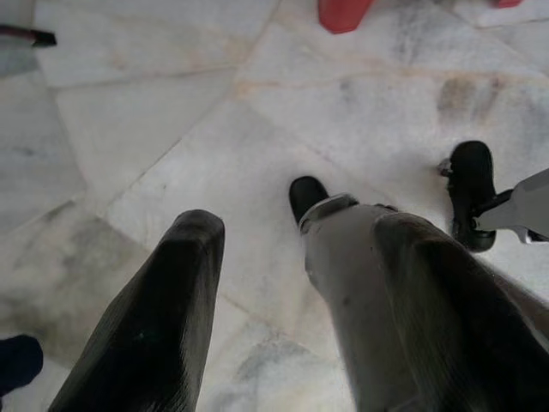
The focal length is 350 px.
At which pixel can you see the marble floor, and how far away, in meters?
[171,128], 0.612 meters

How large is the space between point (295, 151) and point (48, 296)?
0.534m

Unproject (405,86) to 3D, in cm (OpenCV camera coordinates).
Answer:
(21.5, -20.5, 60.2)

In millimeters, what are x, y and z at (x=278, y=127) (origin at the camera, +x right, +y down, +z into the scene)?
(-3, -136, 611)

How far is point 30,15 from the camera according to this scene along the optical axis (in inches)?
23.54

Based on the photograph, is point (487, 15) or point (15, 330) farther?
point (15, 330)

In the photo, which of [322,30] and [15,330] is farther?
[15,330]

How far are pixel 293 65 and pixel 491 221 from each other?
0.404 meters

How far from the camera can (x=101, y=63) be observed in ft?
1.979

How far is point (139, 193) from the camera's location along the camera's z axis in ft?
2.051

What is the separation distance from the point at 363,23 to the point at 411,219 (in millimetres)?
597

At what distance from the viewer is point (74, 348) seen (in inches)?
26.13

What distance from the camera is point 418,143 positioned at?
0.610 meters

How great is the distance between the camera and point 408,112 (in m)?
0.606

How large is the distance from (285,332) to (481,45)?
1.996ft

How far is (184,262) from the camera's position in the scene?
0.068 m

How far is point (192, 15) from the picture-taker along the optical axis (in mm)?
593
